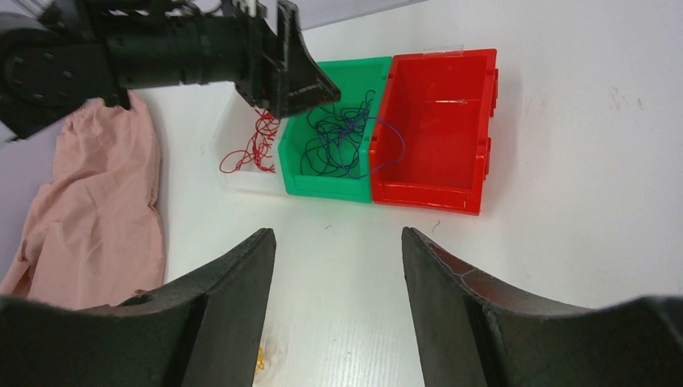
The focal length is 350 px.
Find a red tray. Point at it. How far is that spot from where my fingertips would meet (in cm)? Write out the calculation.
Where the fingertips would meet: pixel (336, 234), depth ≈ 15.0 cm
Red tray: pixel (437, 108), depth ≈ 46.6 cm
Forward = object depth - fingertip depth = 46.6 - 15.0 = 31.6 cm
Right of the fingertips ≈ 13.3 cm
Down from the fingertips ≈ -13.2 cm
Straight-line distance = sqrt(forward^2 + right^2 + down^2) = sqrt(31.6^2 + 13.3^2 + (-13.2)^2) = 36.7 cm
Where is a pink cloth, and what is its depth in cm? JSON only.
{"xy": [88, 258], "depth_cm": 57.8}
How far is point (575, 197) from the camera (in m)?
0.360
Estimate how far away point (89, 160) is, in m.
0.667
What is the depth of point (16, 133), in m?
0.224
